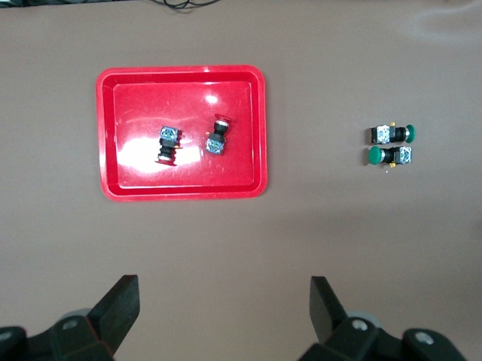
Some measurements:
**Question:** What does the red tray measure across?
**Answer:** Approx. 0.331 metres.

**Question:** Find the depth of the red tray.
**Answer:** Approx. 0.600 metres.

